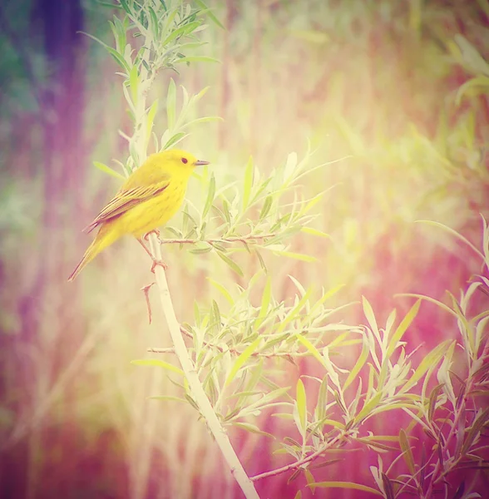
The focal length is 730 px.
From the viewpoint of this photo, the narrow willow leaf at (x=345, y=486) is 470 mm away.
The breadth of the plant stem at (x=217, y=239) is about 3 mm.
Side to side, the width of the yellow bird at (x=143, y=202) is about 38 mm.
